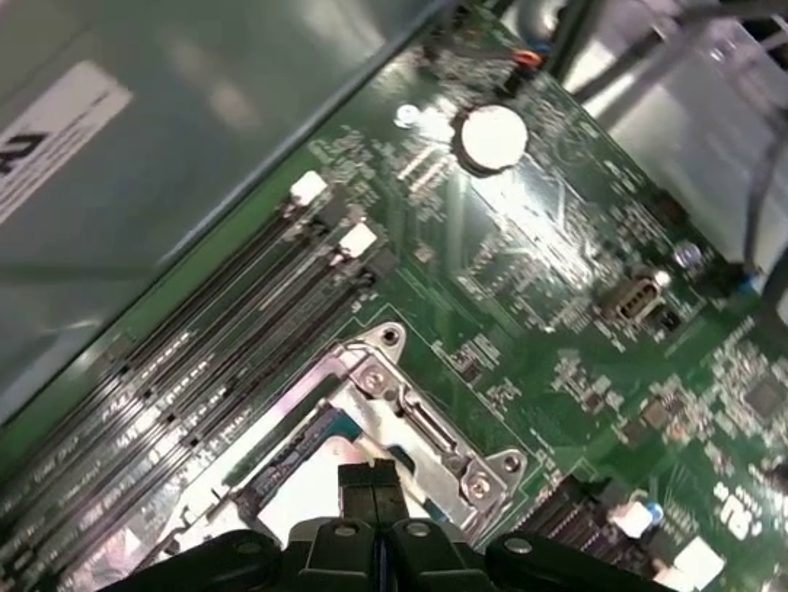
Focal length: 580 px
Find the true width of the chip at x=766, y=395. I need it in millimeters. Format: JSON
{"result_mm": 12}
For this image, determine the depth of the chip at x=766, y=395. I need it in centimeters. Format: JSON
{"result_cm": 18.6}
